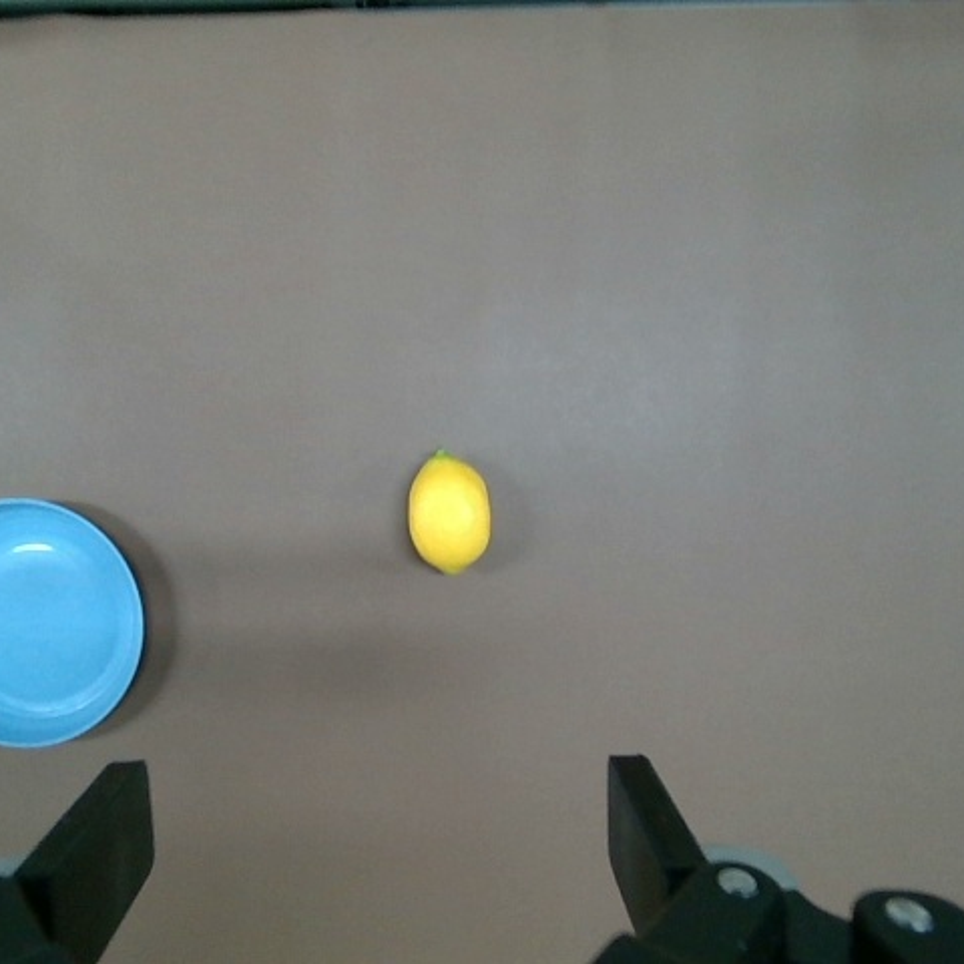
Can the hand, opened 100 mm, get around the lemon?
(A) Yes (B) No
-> (A) Yes
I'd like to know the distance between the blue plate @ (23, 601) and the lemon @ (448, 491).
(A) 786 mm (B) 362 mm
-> (B) 362 mm
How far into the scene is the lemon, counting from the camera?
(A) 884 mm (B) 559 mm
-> (B) 559 mm
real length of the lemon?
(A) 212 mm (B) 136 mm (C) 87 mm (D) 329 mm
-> (C) 87 mm
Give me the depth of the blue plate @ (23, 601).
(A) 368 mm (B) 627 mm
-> (B) 627 mm
